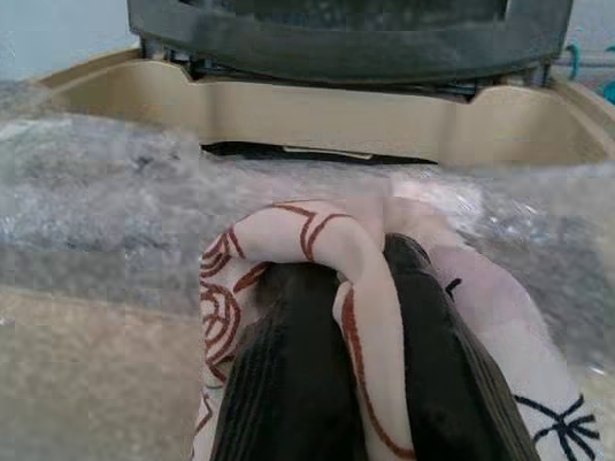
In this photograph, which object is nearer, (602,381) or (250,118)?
(602,381)

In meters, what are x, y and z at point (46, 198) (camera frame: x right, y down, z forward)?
(-0.106, -0.013, 0.189)

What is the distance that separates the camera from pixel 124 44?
67.6cm

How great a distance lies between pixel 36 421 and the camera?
17.8 centimetres

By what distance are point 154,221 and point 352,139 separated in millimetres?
366

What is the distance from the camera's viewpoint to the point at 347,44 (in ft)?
1.518

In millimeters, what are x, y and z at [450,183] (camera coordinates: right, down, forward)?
(59, -20, 193)

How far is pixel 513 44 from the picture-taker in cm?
43.7

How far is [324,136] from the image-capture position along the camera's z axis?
0.519 metres

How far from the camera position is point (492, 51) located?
442mm

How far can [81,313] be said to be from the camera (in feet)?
0.566

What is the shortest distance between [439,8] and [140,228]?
0.384 meters

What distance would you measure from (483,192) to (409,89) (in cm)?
32.9

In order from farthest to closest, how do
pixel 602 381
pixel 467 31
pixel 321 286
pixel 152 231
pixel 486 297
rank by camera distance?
pixel 467 31 > pixel 152 231 > pixel 602 381 > pixel 486 297 > pixel 321 286

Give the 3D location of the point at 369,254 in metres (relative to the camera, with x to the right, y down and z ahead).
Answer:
(0.009, 0.003, 0.066)

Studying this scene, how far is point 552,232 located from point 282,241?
14.2cm

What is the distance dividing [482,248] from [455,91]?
1.117ft

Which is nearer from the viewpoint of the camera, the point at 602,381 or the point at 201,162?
the point at 602,381

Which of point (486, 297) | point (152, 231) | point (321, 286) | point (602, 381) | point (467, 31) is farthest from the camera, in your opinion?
point (467, 31)

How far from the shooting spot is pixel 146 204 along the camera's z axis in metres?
0.185

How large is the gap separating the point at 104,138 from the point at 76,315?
0.086m

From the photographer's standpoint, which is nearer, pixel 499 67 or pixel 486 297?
pixel 486 297

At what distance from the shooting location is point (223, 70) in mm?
502
